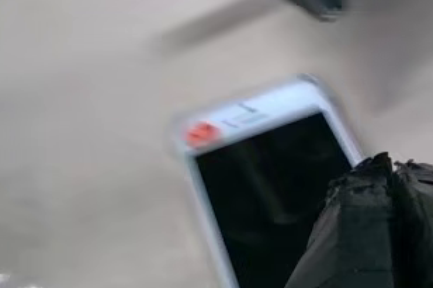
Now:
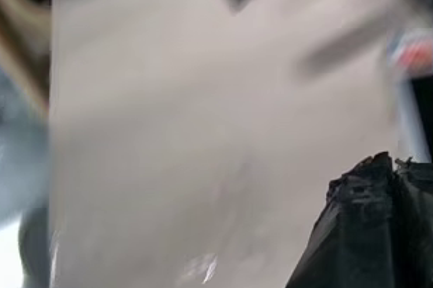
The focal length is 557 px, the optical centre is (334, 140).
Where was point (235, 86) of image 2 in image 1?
[46, 123]
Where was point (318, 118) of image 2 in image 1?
[121, 167]
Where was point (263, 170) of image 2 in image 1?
[65, 212]
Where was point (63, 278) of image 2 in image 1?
out of view
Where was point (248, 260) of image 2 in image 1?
out of view
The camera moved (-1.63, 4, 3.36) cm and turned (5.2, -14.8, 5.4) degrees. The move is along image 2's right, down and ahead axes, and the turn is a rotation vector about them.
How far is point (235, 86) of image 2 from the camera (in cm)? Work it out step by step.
Match in image 1: (46, 123)
Lens distortion: small
Without the rotation = (46, 123) rotated by (-5.2, 14.8, -5.4) degrees = (211, 191)
Shift in y = 191 − 86 = 105 px
Pixels from centre = 191 − 140 = 51 px
Depth = (focal length × move down − pixels from centre × move ahead) / shift = (557 × 4 − 51 × 3.36) / 105 = (2228 − 171.36) / 105 = 2056.64 / 105 = 19.6 cm
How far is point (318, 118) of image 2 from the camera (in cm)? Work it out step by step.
Match in image 1: (121, 167)
Lens distortion: small
Without the rotation = (121, 167) rotated by (-5.2, 14.8, -5.4) degrees = (278, 227)
Shift in y = 227 − 118 = 109 px
Pixels from centre = 227 − 140 = 87 px
Depth = (focal length × move down − pixels from centre × move ahead) / shift = (557 × 4 − 87 × 3.36) / 109 = (2228 − 292.32) / 109 = 1935.68 / 109 = 17.8 cm
